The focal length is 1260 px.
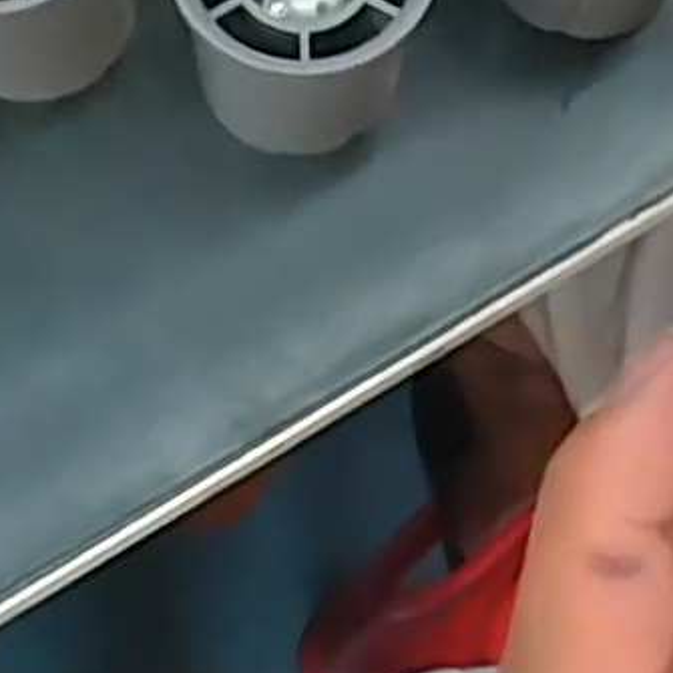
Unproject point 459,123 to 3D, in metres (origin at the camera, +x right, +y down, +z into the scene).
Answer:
(0.030, -0.053, 0.315)

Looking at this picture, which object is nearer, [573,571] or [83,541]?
[573,571]

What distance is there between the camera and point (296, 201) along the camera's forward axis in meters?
0.308

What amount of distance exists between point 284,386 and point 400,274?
40mm

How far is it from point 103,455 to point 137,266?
0.046m

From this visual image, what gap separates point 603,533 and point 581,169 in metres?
0.185

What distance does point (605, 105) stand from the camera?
0.314 m

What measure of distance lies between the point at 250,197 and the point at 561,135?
0.078 meters

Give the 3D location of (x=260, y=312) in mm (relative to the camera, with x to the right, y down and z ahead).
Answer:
(-18, -6, 298)

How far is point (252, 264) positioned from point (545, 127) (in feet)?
0.264

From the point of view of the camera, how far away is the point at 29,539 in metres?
0.283

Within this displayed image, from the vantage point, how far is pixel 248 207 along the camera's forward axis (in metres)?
0.307

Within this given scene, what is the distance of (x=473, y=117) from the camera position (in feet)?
1.034

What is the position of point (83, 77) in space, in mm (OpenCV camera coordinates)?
(-63, -64, 308)

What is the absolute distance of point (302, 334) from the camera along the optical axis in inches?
11.71

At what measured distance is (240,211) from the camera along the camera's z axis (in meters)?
0.307

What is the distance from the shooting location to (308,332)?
0.977 feet

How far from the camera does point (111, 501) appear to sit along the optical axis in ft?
0.939

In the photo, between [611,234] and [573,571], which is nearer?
[573,571]
